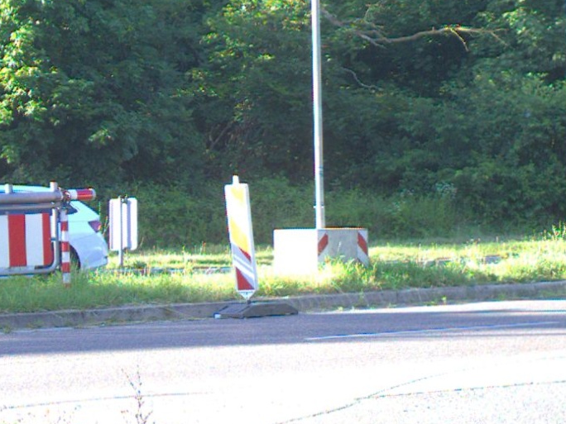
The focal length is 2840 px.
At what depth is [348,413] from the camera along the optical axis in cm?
1668

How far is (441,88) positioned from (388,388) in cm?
4797

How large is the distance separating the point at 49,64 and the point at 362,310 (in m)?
27.4

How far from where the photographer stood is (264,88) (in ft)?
198

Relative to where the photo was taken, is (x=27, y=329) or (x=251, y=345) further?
(x=27, y=329)

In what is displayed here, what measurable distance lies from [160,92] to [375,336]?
35.6 metres

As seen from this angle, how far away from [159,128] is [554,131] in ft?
29.3

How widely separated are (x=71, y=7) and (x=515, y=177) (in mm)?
10581

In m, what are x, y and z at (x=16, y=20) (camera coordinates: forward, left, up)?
(54.81, 5.16, 3.69)

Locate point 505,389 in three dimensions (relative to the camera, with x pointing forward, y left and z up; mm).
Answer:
(18098, -1411, -1125)

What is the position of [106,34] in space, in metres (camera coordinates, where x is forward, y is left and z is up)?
(55.67, 3.47, 3.48)

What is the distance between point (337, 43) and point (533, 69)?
17.1 ft

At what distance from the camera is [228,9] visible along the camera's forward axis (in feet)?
225

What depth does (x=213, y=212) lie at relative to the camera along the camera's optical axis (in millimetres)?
56595

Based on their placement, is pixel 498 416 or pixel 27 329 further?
pixel 27 329

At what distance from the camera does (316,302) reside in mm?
28241

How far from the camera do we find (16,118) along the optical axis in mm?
56303

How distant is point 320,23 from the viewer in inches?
2379

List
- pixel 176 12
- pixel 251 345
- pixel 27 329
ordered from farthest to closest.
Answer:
pixel 176 12, pixel 27 329, pixel 251 345

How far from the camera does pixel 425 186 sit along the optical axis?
60.1m

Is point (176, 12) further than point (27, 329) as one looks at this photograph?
Yes

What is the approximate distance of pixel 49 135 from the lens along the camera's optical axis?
55.8 metres

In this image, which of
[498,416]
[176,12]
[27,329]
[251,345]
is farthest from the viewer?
[176,12]
